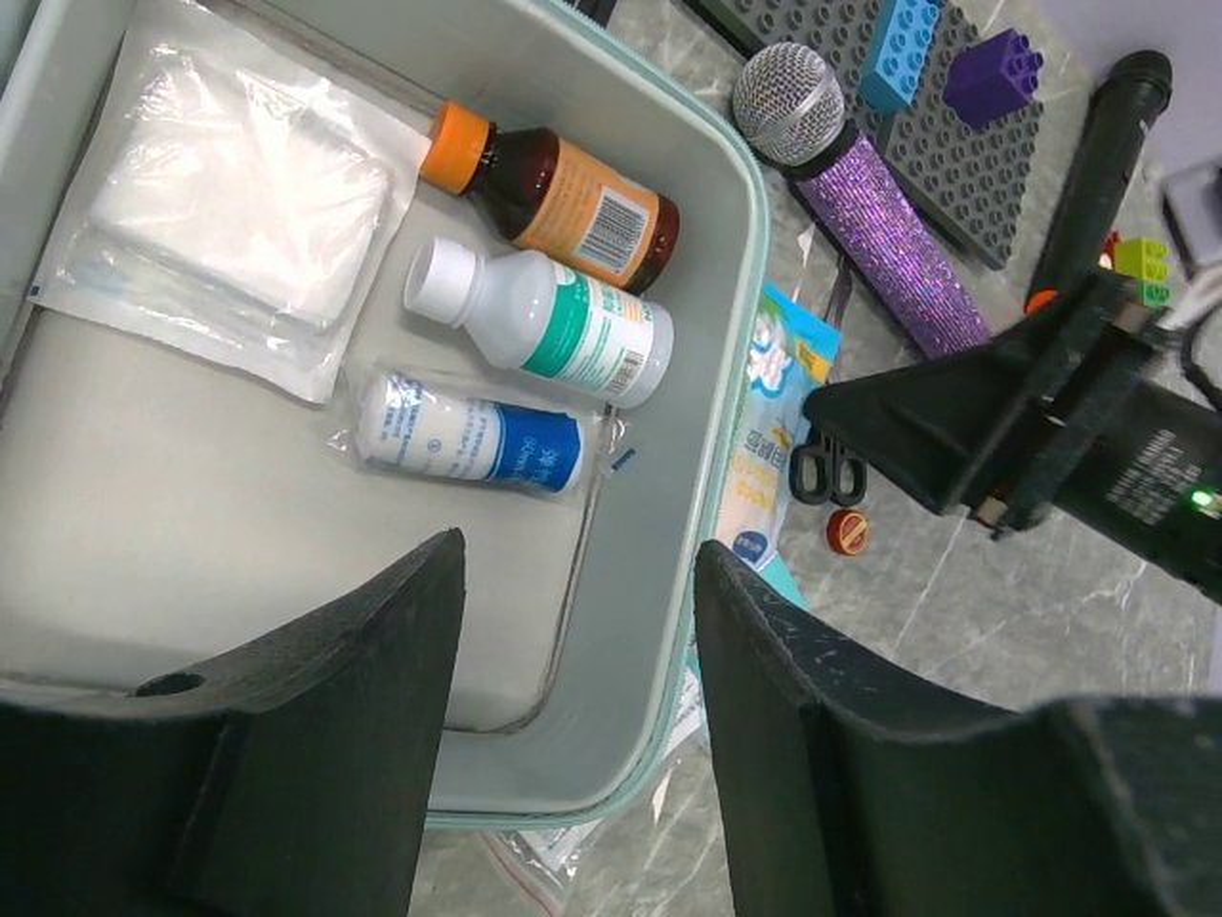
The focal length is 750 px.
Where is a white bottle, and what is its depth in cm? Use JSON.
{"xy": [537, 316], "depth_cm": 27.0}
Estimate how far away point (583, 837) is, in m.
0.31
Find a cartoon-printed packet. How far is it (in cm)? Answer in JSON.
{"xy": [795, 348], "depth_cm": 39.5}
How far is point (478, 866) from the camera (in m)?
0.30
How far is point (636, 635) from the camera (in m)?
0.28
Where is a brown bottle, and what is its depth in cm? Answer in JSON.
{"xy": [545, 191], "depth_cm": 27.3}
